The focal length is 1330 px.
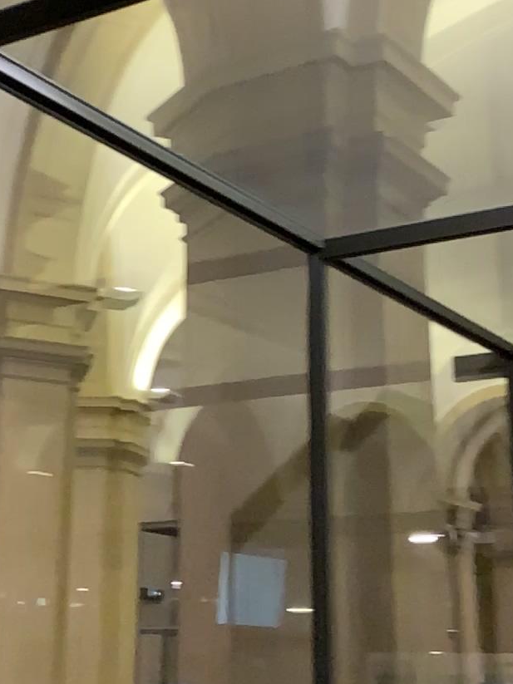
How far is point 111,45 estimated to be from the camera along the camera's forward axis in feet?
11.7

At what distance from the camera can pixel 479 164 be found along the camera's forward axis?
4200 millimetres

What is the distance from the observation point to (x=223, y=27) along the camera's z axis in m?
3.31

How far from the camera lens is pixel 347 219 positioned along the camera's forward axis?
467cm

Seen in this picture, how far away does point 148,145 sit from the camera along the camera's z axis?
13.2ft
